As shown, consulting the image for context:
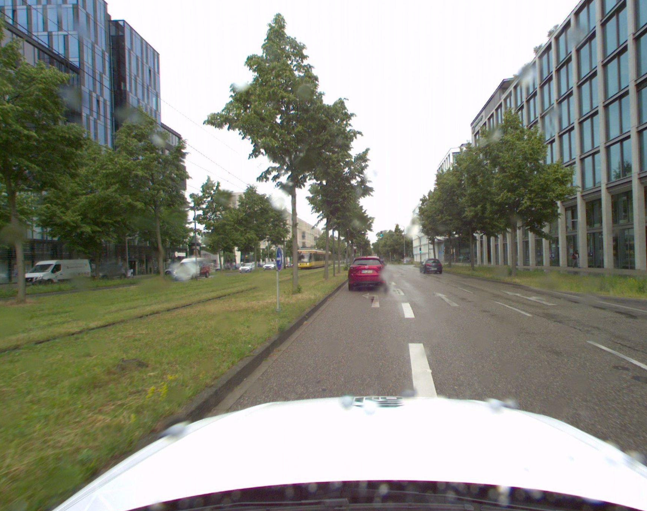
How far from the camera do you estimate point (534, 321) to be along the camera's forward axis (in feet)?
26.3

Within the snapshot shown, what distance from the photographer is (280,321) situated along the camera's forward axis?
8.04m

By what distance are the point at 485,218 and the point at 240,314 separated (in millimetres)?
26824

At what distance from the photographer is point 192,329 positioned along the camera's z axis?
7.98m

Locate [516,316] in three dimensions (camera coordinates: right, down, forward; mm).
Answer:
(4955, 1540, 8800)

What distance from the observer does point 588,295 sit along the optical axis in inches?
477

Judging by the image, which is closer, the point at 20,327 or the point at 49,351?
the point at 49,351

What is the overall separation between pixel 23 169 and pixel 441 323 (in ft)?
52.9

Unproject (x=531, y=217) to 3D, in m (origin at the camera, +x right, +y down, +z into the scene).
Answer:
(14.15, -2.53, 23.21)

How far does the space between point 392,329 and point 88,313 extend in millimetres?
9608

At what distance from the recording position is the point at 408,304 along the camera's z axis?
466 inches

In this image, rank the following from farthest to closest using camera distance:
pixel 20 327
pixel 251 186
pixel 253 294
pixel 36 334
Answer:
pixel 251 186 > pixel 253 294 > pixel 20 327 > pixel 36 334

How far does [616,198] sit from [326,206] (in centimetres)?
2897

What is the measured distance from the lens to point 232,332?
23.5 ft

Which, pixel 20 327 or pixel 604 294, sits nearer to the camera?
pixel 20 327

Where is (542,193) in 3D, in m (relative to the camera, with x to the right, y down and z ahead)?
(12.72, -3.52, 19.84)

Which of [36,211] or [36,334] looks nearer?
[36,334]

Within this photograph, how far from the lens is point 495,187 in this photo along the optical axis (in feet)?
69.7

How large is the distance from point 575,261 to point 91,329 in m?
36.6

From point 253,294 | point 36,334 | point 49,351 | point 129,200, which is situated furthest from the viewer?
point 129,200

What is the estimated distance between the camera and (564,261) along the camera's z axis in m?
35.7

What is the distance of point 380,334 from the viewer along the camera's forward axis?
24.1 ft

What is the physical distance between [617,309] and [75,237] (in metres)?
39.8
